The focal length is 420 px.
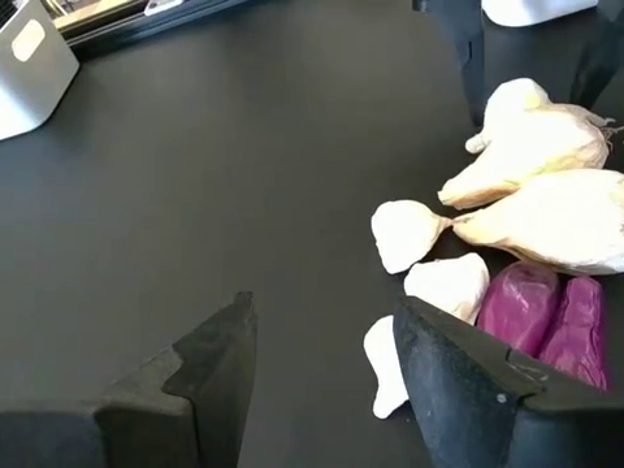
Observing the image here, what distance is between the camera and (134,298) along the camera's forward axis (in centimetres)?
24.4

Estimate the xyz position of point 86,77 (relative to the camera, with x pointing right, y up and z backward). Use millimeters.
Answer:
(-254, 177, -459)

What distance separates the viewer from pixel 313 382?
185 millimetres

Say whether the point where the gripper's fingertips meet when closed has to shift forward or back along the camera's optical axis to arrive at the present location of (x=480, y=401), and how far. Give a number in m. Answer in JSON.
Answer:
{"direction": "back", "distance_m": 0.043}

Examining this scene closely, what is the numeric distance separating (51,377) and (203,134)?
0.196m

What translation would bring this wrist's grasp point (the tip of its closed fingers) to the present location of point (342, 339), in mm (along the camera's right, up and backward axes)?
(10, -28, -83)

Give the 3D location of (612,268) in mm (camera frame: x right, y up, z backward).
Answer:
(101, -12, -146)

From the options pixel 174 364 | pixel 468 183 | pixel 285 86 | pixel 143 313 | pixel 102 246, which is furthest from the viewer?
pixel 285 86

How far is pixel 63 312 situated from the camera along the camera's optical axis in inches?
10.02

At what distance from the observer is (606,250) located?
0.470ft

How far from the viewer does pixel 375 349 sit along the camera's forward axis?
0.528 ft

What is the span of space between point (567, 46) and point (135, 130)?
0.323m

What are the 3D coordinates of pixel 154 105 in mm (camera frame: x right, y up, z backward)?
(-143, 116, -374)

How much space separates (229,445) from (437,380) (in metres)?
0.041

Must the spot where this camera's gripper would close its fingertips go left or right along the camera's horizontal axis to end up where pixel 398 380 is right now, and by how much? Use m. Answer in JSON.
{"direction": "right", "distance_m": 0.028}

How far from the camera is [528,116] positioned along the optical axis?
187 millimetres

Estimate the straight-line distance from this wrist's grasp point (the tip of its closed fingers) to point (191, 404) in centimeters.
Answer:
5.6

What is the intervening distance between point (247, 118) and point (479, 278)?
219 mm

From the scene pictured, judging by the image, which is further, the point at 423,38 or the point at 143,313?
the point at 423,38

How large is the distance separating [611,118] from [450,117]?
0.258 ft

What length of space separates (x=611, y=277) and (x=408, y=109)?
0.148m

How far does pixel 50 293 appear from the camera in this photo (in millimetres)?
269

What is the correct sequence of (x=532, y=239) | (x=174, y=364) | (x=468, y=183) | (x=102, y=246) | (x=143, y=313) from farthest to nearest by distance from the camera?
1. (x=102, y=246)
2. (x=143, y=313)
3. (x=468, y=183)
4. (x=532, y=239)
5. (x=174, y=364)

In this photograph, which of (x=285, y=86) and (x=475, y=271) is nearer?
(x=475, y=271)

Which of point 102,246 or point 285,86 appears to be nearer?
point 102,246

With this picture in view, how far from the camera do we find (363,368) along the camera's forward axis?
183mm

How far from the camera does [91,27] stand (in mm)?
506
